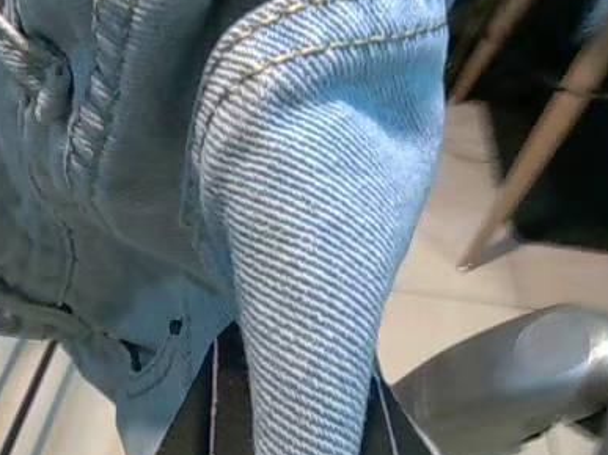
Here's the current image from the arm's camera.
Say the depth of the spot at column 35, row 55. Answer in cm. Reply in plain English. 9.3 cm or so.
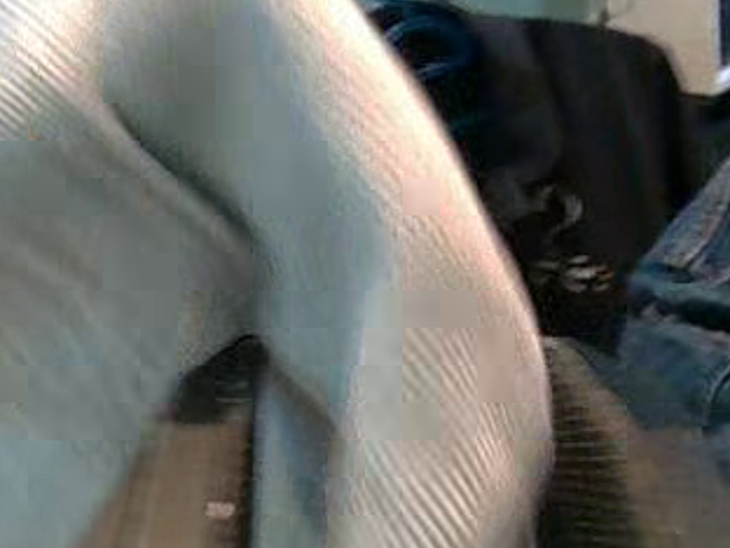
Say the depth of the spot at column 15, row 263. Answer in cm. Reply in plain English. 10.1 cm or so.
